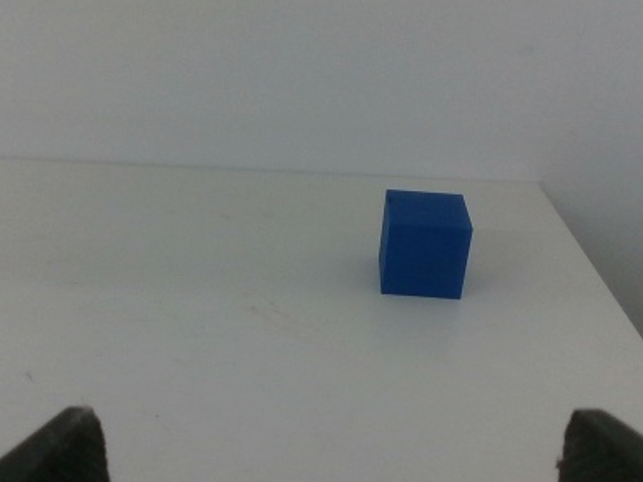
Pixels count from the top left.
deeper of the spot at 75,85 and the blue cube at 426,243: spot at 75,85
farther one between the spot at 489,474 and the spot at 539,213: spot at 539,213
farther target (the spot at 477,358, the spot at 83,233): spot at 83,233
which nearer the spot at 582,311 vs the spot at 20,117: spot at 582,311
